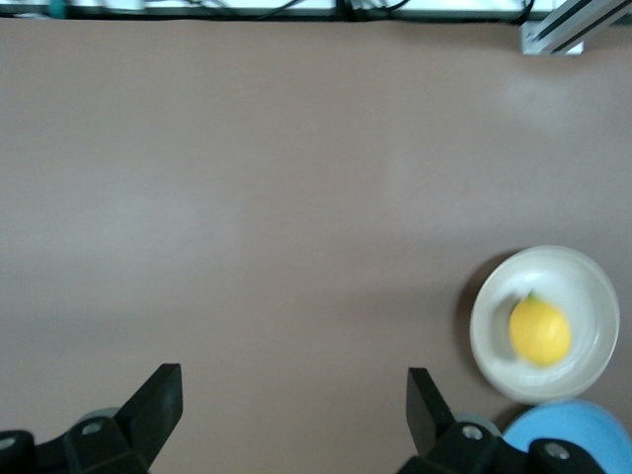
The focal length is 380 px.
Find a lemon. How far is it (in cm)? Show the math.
Pixel: (538, 325)
Edge pixels: (524, 359), (554, 306)
Span in pixels = √((554 - 524)² + (359 - 306)²) = 61 px
Physical span ≈ 7.3 cm
Depth = focal length × physical span / span in pixels = 380 × 7.3 / 61 = 45.5 cm
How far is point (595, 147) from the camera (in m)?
0.51
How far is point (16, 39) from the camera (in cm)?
45.8
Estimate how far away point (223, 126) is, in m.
0.48
